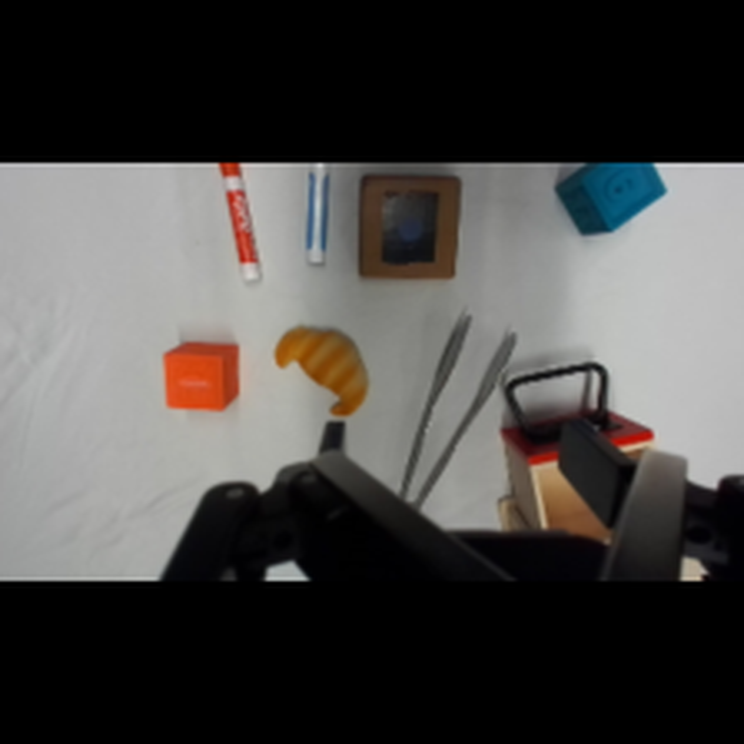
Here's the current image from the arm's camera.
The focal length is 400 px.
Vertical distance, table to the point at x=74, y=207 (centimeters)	0.0
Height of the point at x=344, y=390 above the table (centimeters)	2.0
